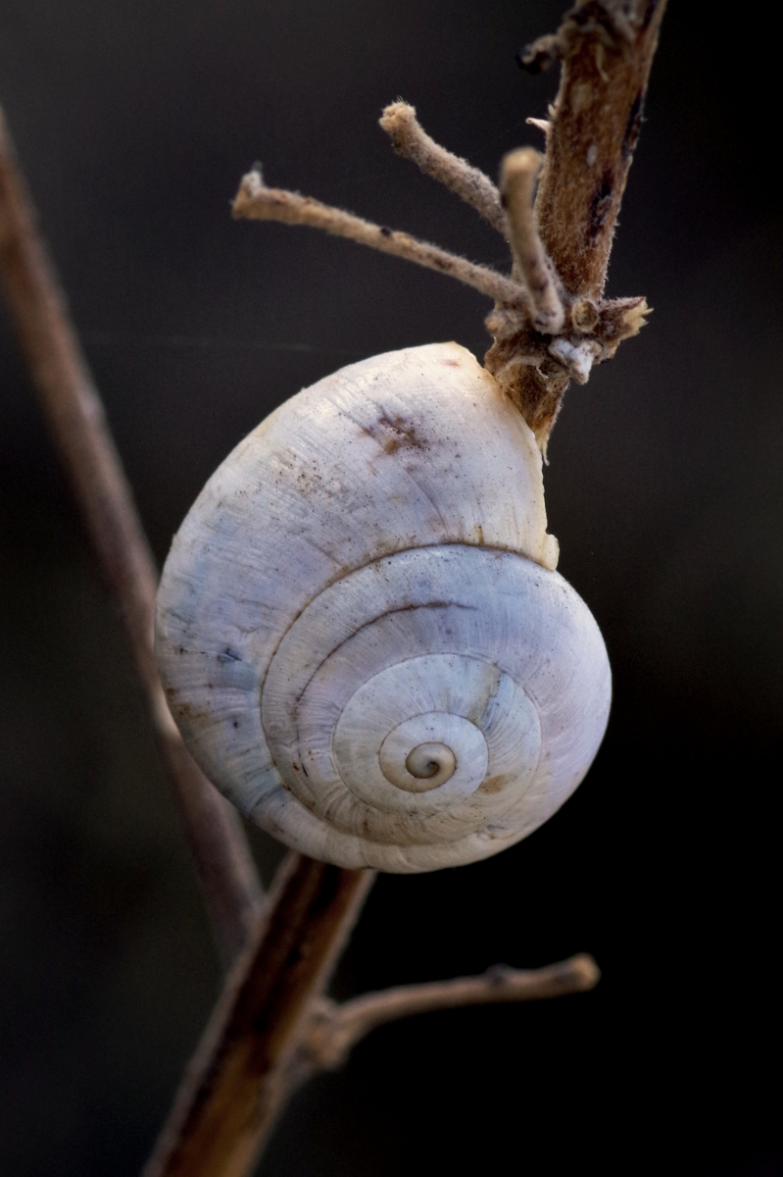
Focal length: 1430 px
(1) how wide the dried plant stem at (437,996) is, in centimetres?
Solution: 0.1 centimetres
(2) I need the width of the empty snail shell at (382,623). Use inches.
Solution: 0.6 inches
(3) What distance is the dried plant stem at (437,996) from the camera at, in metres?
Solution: 0.054 metres
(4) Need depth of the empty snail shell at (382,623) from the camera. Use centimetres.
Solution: 4.1 centimetres
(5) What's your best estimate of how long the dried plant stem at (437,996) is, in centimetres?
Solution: 1.1 centimetres
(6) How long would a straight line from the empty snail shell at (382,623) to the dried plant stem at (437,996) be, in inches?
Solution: 0.8 inches
